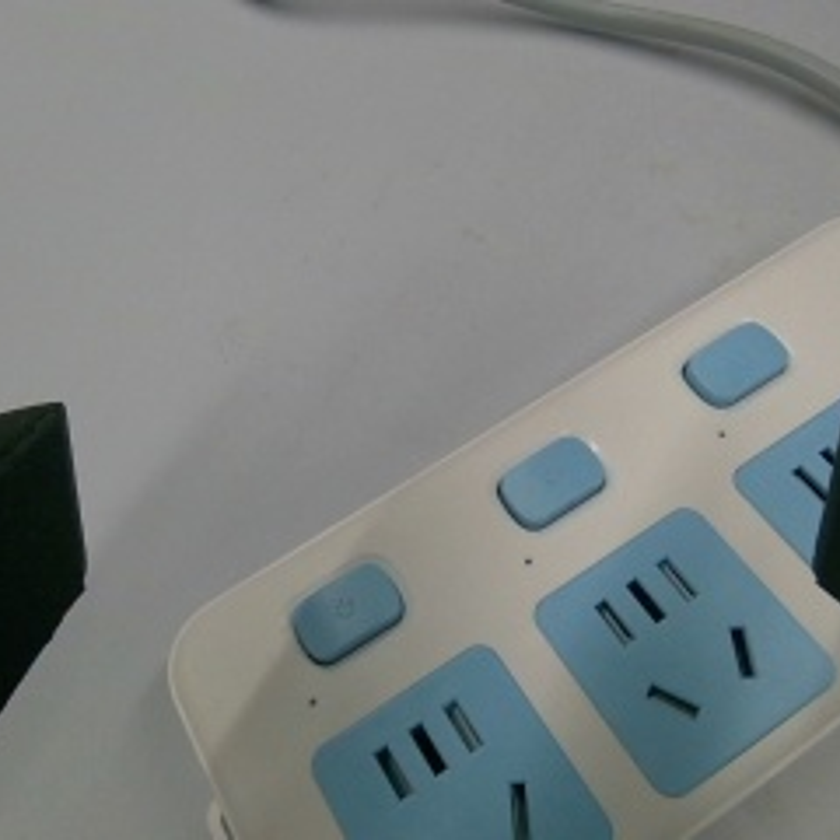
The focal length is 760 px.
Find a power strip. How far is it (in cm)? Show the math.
Location: (701, 614)
Edge pixels: (541, 399), (770, 772)
Apparent size = sqrt((770 - 541)^2 + (772 - 399)^2) = 438 px
Real size ≈ 6.8 cm
Distance from the camera = focal length * real size / apparent size = 760 * 6.8 / 438 = 11.8 cm
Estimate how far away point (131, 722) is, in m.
0.150
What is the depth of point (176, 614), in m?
0.159
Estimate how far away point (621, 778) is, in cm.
11.1
